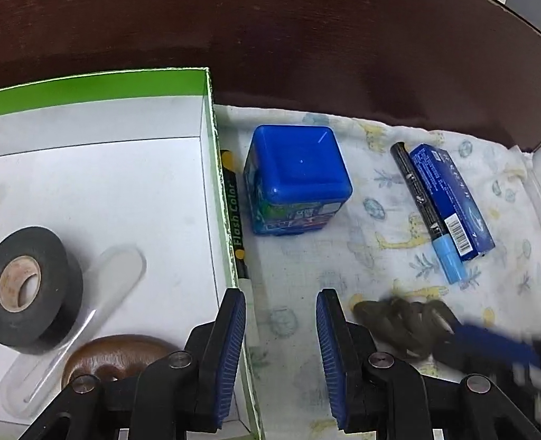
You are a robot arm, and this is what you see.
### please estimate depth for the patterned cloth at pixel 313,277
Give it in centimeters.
~21.6 centimeters.

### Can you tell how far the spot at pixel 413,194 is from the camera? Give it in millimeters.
~265 millimeters.

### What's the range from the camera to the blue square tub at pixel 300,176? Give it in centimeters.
~18.2 centimeters.

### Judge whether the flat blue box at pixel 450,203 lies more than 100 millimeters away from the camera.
Yes.

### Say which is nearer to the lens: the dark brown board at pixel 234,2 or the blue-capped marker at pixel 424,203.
The dark brown board.

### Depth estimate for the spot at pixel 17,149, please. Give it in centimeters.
~19.7 centimeters.

